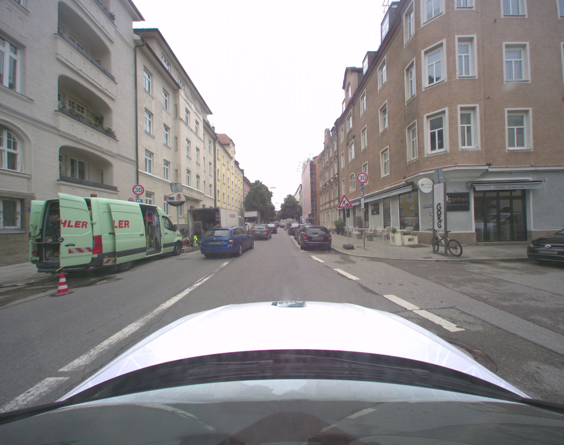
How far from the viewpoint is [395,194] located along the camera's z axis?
14158 millimetres

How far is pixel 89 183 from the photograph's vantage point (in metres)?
12.5

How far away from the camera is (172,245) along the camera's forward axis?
10587mm

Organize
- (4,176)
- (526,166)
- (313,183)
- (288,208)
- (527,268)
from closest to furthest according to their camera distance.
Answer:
1. (527,268)
2. (4,176)
3. (526,166)
4. (313,183)
5. (288,208)

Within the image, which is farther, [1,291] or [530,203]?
[530,203]

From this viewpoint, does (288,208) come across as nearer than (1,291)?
No

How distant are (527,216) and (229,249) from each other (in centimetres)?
1494

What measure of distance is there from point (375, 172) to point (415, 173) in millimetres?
6274

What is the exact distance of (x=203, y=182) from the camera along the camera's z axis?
104ft

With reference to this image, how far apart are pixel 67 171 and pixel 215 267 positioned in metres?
12.1

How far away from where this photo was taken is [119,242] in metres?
7.14

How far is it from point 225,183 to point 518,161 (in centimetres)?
4084

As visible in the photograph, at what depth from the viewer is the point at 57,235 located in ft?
21.9

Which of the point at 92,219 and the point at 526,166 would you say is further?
the point at 526,166

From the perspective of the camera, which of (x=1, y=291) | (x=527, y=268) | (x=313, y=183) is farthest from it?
(x=313, y=183)

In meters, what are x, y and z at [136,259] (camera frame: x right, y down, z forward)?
(-5.66, 1.41, 8.00)

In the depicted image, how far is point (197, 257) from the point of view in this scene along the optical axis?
10.2 m

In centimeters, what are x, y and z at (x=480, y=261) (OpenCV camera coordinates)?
(696, 143, 754)

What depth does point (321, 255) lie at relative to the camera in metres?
10.0

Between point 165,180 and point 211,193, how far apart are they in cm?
1346

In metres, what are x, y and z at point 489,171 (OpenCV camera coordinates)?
(10.18, -2.45, 10.53)

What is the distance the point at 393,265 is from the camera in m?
7.33

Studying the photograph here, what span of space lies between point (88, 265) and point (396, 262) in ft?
33.7
